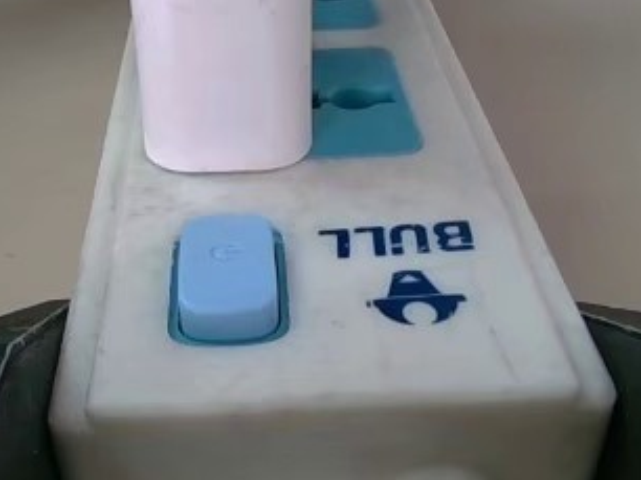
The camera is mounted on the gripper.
If the wrist camera rolled 180 degrees about its lens axis, on which side of the power strip located at (422, 374) would the switch located at (227, 275) appear, left or right? Answer: right
Which side of the switch located at (227, 275), right or left in the camera view, faces away from the power strip located at (422, 374)? Answer: left
